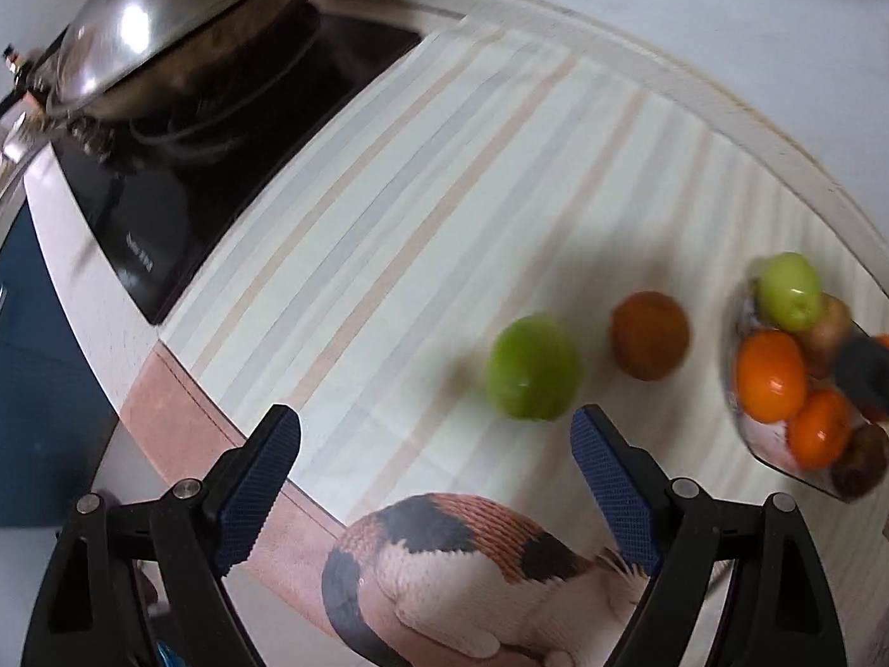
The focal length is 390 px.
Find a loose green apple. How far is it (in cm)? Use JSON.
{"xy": [533, 368], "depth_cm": 19.5}
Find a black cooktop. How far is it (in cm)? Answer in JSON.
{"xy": [202, 175], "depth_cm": 31.7}
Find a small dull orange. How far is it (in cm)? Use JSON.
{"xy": [649, 334], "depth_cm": 19.6}
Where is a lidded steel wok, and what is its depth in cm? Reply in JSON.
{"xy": [177, 18], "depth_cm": 17.8}
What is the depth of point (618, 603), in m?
0.184
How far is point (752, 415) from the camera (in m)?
0.182
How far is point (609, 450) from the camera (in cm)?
8.8
